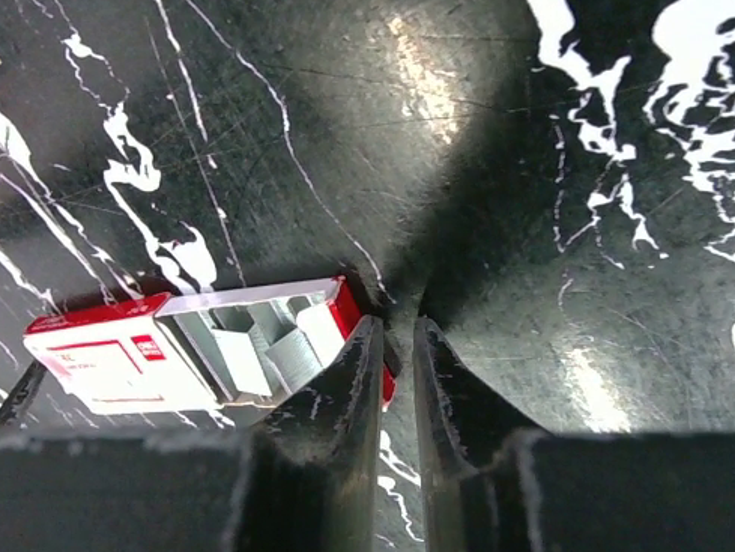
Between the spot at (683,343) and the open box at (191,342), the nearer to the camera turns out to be the spot at (683,343).
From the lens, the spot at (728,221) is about 4 in away.
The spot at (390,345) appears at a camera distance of 6 in.
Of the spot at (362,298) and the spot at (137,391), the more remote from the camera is the spot at (137,391).
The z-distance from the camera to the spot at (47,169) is 7 in.
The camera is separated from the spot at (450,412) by 3 in.
